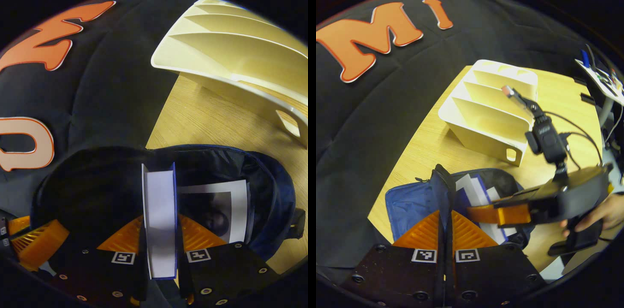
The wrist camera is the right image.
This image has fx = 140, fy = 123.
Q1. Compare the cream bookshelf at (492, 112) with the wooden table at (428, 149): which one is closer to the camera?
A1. Closer: the cream bookshelf

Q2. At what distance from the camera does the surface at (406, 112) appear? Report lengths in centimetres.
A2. 48.6 cm from the camera.

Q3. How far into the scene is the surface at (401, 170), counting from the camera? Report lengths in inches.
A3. Roughly 20.6 in.

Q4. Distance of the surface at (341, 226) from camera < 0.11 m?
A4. No.

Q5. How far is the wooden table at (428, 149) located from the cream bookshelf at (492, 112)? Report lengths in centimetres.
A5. ~31.2 cm

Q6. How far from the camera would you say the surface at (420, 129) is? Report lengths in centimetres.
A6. Looks like 59.2 cm.

